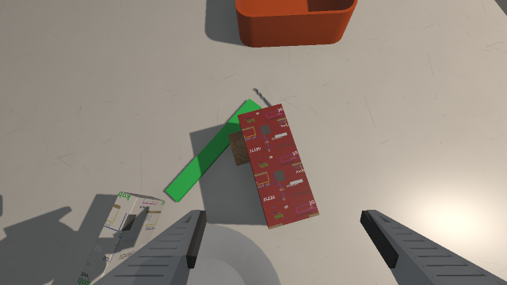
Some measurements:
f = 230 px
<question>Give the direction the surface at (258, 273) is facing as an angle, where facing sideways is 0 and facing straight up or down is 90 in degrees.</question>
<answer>74</answer>
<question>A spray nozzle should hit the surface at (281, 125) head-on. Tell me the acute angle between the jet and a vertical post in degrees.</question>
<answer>0</answer>
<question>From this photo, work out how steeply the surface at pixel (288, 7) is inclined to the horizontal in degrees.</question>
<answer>0</answer>
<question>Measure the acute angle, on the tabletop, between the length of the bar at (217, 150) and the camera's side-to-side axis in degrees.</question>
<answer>50</answer>
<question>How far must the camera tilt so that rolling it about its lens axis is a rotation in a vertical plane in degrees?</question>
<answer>72</answer>
